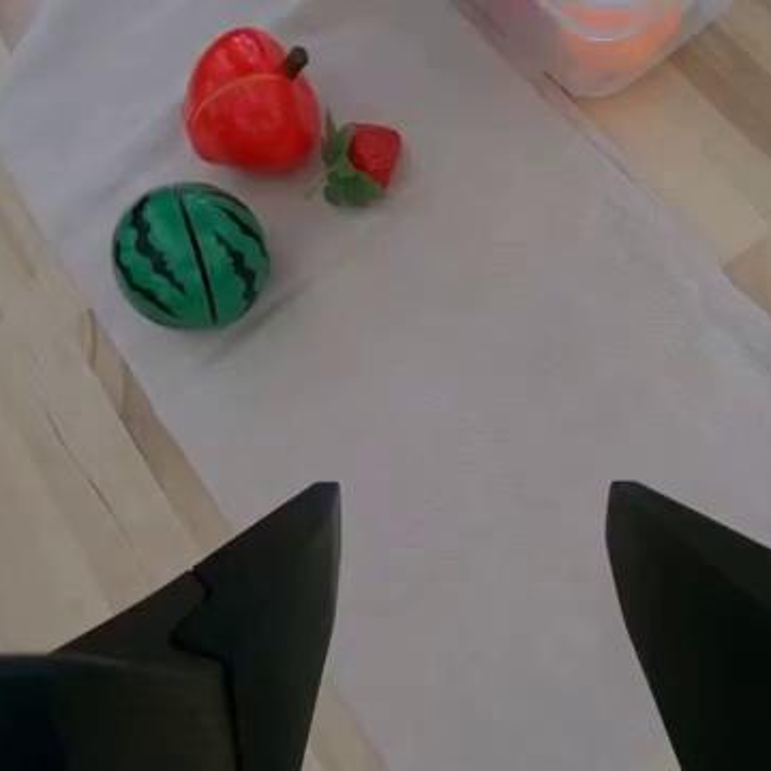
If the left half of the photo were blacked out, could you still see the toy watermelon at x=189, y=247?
No
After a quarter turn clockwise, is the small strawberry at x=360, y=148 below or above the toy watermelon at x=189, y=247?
Below
